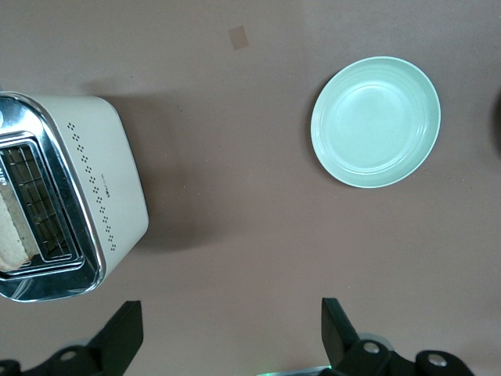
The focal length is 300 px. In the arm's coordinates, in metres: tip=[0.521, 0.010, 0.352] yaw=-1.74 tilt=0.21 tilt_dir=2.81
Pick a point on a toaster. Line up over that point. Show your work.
Toaster: pixel (102, 180)
Where the gripper would land: (253, 166)
Error right in the picture ≈ -0.191 m
Error up in the picture ≈ 0.012 m (measured parallel to the ground, though from here the point appears below the landing spot)
Picture right, in the arm's axes = (cos(yaw), sin(yaw)) = (cos(-1.74), sin(-1.74)) = (-0.168, -0.986)
Picture up, in the arm's axes = (-sin(yaw), cos(yaw)) = (0.986, -0.168)
Move = error right × picture right + error up × picture up = -0.191 × (-0.168, -0.986) + 0.012 × (0.986, -0.168) = (0.044, 0.186) m
Target = tip + move = (0.521, 0.010) + (0.044, 0.186) = (0.565, 0.196) m
Distance to move = √(0.044² + 0.186²) = 0.191 m
Lined up already (within 0.02 m)? 0.191 ≥ 0.02, so no
